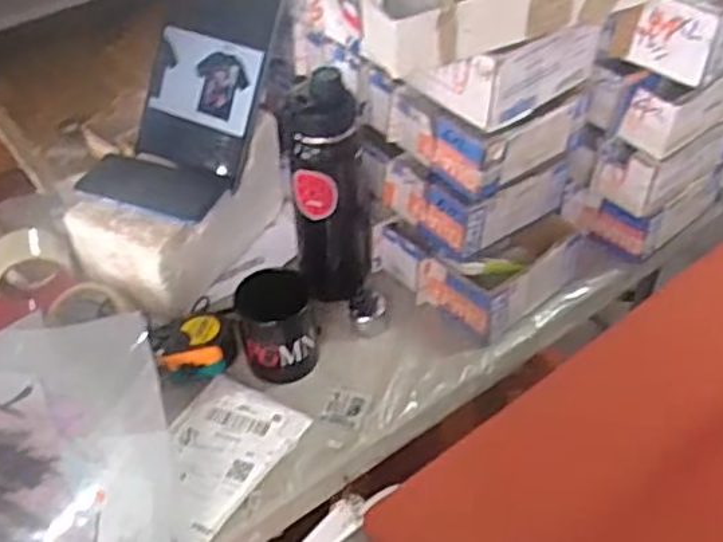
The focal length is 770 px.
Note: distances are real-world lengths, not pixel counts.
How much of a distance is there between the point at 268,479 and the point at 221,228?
32.6cm

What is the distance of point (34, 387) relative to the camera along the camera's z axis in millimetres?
705

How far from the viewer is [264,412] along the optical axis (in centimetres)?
81.5

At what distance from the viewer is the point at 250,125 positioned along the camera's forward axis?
92.7 cm

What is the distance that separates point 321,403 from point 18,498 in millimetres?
329

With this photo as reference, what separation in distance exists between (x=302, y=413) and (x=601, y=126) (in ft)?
1.510

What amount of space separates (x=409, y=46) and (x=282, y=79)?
1.377 ft

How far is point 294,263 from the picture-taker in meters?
0.976

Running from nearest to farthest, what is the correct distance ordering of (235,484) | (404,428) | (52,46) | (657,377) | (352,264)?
(657,377)
(235,484)
(404,428)
(352,264)
(52,46)

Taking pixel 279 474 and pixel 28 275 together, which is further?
pixel 28 275

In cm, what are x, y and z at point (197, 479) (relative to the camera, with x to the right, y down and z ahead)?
(-16.4, 20.9, 76.6)

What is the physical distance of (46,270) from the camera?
99.5cm

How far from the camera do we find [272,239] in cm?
103.9

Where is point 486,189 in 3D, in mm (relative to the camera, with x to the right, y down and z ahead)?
(127, -83, 796)

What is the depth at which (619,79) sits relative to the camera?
0.840m

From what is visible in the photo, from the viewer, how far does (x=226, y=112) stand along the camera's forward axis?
937mm

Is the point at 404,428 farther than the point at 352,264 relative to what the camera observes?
No

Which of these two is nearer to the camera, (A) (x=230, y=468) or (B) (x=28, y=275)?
(A) (x=230, y=468)

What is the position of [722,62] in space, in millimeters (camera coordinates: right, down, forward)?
(358, -207, 785)

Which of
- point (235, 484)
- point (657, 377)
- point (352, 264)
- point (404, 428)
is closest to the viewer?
point (657, 377)

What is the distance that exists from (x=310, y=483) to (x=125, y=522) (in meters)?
0.195

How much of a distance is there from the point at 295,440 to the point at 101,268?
0.331 metres

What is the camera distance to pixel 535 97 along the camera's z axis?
0.781 metres
